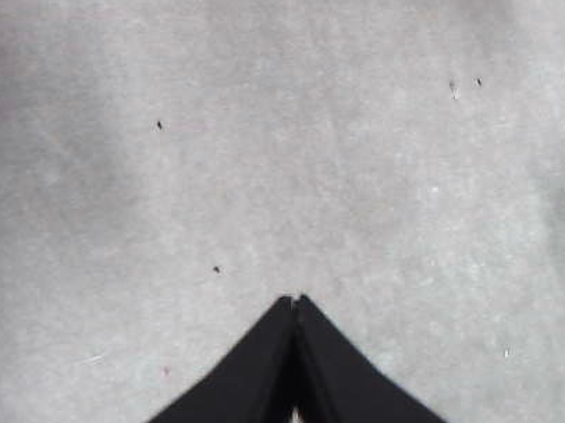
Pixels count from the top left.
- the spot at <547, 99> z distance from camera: 43.1 centimetres
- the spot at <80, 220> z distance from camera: 27.4 centimetres
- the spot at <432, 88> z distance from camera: 38.3 centimetres
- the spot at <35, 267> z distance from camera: 26.3 centimetres
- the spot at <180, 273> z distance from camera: 29.0 centimetres
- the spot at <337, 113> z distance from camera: 34.7 centimetres
